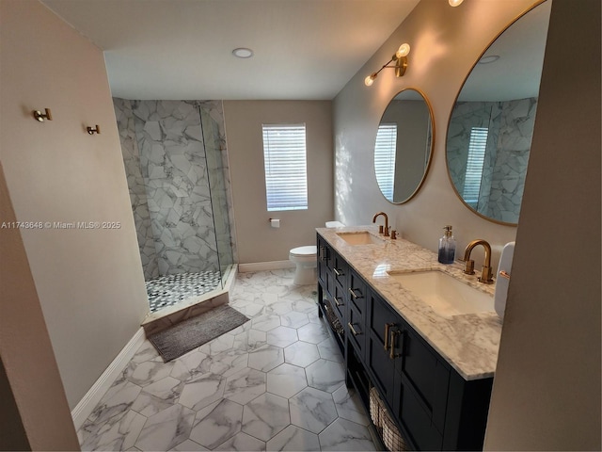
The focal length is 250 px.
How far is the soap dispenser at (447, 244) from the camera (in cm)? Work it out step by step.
Endpoints: (448, 225), (446, 264)
Physical span: about 21.5 cm
Span in pixels = sqrt((448 - 446)^2 + (264 - 225)^2) = 39 px
Distance from the camera = focal length * physical span / span in pixels = 250 * 21.5 / 39 = 137.8 cm
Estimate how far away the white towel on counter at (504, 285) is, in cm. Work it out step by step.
Endpoints: (508, 242), (497, 315)
Physical span: about 25.9 cm
Span in pixels = sqrt((508 - 497)^2 + (315 - 242)^2) = 74 px
Distance from the camera = focal length * physical span / span in pixels = 250 * 25.9 / 74 = 87.5 cm
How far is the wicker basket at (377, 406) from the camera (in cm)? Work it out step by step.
Endpoints: (376, 388), (376, 427)
Physical span: about 21.4 cm
Span in pixels = 427 - 388 = 39 px
Distance from the camera = focal length * physical span / span in pixels = 250 * 21.4 / 39 = 137.2 cm
